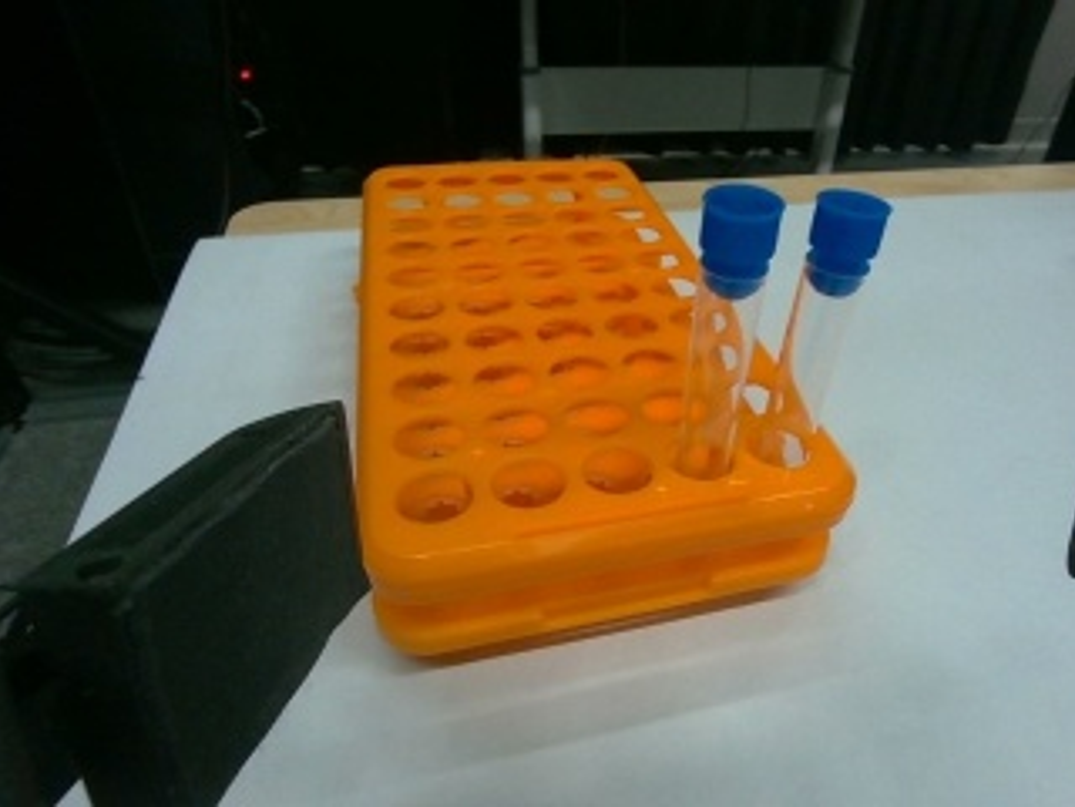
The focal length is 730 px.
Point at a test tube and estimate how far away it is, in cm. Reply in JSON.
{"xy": [740, 206], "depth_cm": 14.3}
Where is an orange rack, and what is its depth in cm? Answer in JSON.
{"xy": [542, 532], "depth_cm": 17.0}
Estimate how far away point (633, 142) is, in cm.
218.9
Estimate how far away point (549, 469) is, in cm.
18.6
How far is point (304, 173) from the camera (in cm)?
191.4
